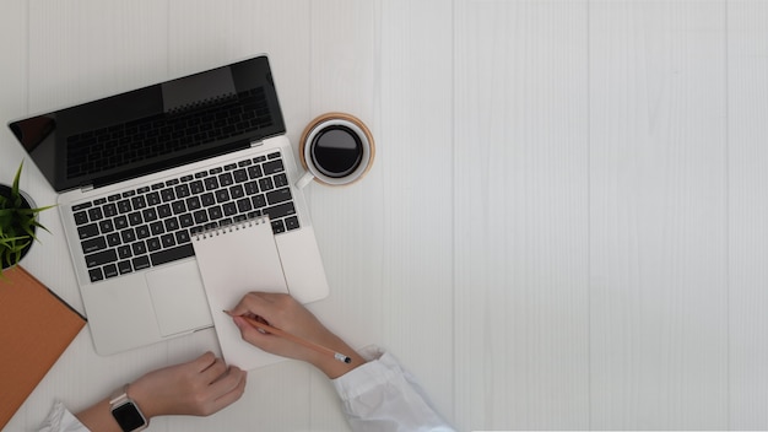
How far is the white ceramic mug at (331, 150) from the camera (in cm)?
85.8
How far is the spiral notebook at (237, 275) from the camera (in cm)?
87.7
